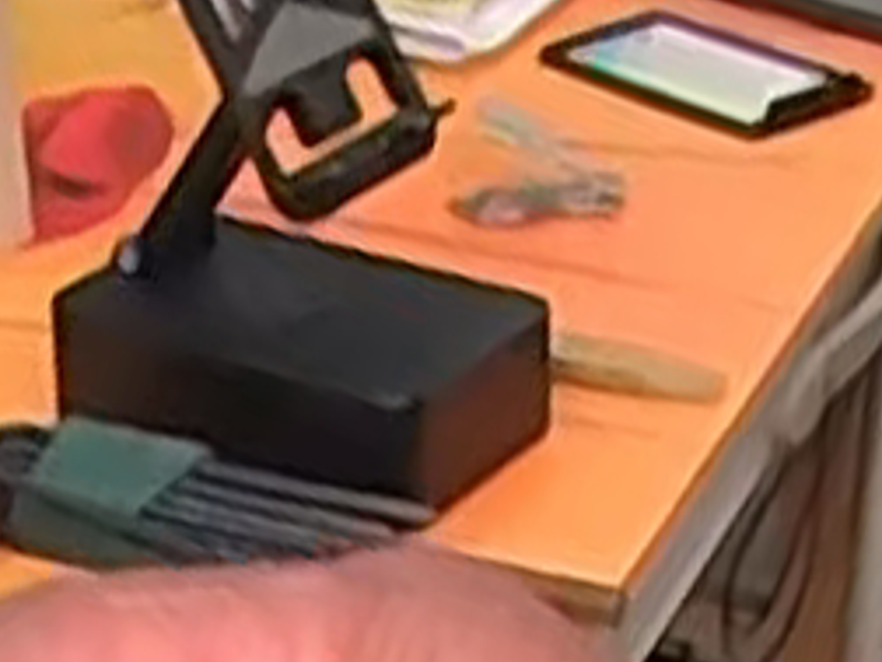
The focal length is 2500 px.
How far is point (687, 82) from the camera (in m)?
0.902
